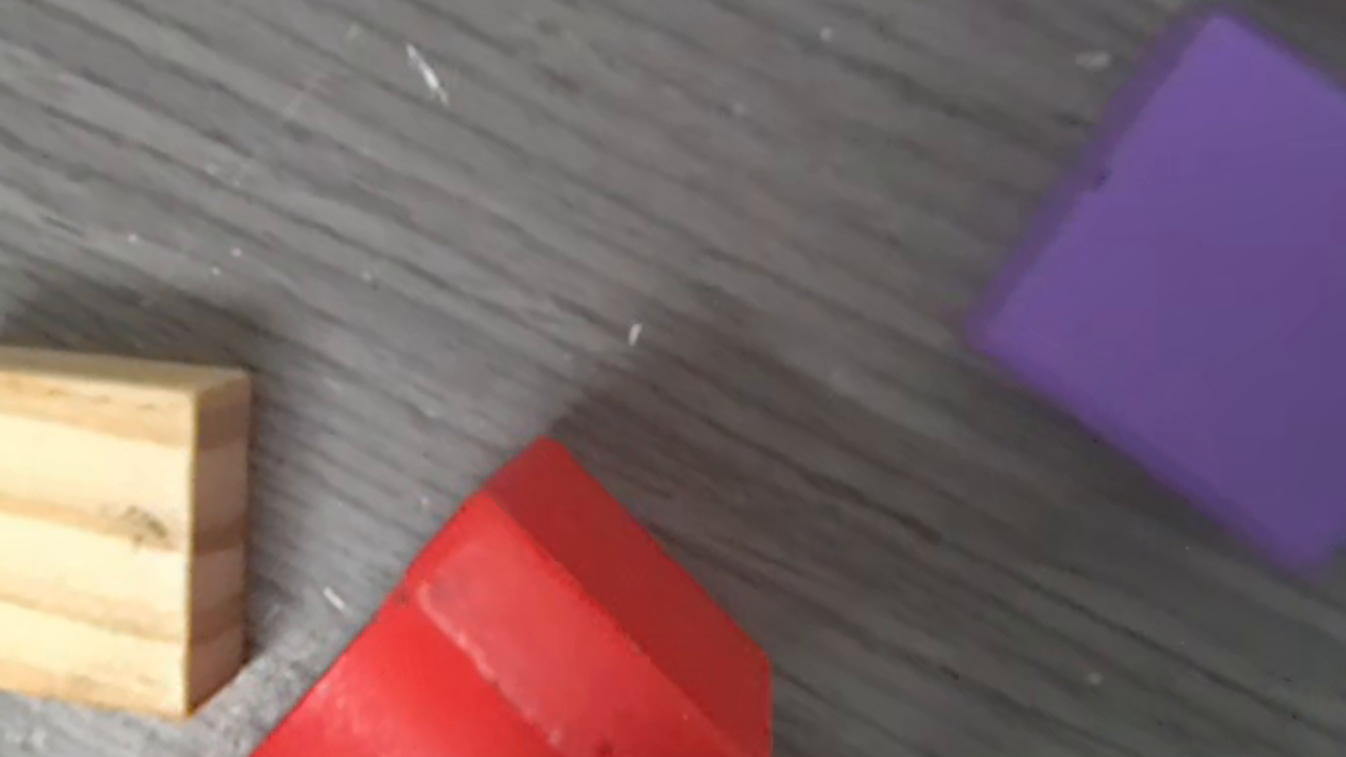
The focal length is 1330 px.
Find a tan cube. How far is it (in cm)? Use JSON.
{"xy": [66, 459], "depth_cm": 12.3}
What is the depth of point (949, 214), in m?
0.12
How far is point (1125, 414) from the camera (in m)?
0.10
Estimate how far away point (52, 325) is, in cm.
13.7
